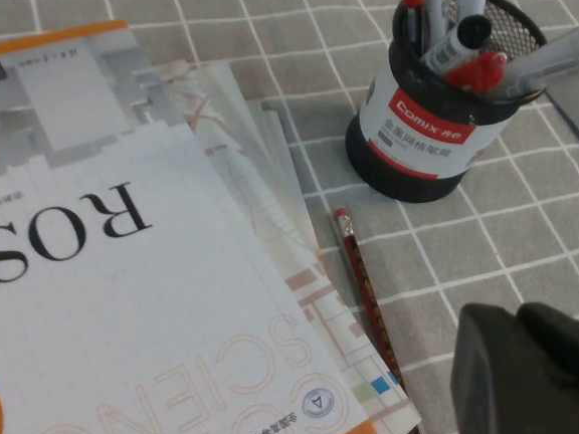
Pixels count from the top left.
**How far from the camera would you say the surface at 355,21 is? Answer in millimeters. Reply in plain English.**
Looking through the camera, the surface at 355,21 is about 467 mm away.

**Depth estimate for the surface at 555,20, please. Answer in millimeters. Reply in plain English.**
Looking through the camera, the surface at 555,20 is about 522 mm away.

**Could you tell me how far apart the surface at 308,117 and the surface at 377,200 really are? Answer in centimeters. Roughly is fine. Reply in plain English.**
Straight-line distance, the surface at 308,117 to the surface at 377,200: 8 cm.

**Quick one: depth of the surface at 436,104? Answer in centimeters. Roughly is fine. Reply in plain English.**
The range from the camera to the surface at 436,104 is 32 cm.

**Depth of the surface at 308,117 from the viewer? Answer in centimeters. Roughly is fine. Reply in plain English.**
Measured from the camera, the surface at 308,117 is 41 cm away.

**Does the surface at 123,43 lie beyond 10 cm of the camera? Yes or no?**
Yes

